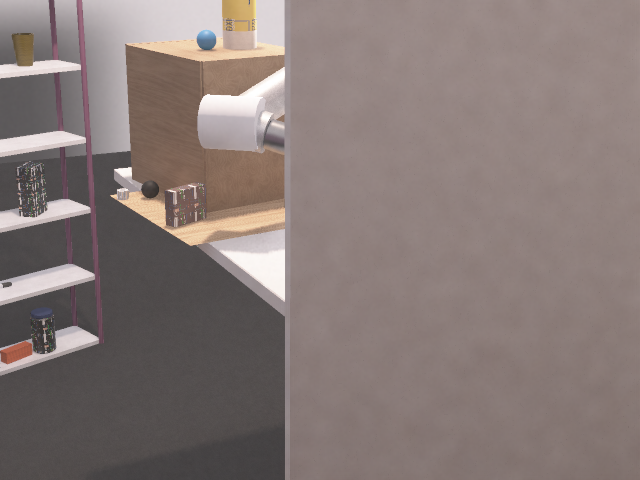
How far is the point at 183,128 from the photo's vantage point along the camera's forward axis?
2.09 meters

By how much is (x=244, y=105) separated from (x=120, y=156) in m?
4.82

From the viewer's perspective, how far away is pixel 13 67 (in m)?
3.23

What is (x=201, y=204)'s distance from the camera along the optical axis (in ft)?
6.62

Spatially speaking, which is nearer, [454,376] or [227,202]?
[454,376]

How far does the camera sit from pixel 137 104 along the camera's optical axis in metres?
2.25

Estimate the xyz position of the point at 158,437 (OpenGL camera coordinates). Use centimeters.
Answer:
(-49.1, -60.0, -295.5)

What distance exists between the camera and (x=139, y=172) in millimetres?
2300

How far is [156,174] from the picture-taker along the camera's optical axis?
7.316 feet

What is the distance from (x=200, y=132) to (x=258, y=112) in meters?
0.12

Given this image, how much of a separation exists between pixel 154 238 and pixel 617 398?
10.471 ft

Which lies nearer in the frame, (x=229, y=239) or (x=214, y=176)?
(x=229, y=239)

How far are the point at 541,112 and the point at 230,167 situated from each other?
704 millimetres

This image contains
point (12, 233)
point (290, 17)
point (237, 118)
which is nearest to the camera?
point (290, 17)

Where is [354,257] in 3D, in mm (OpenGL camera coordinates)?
(56, -29, -1584)

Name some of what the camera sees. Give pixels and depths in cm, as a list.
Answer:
- box (185, 204): 198.1 cm

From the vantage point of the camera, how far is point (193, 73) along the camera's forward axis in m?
2.01

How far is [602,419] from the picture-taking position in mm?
1979
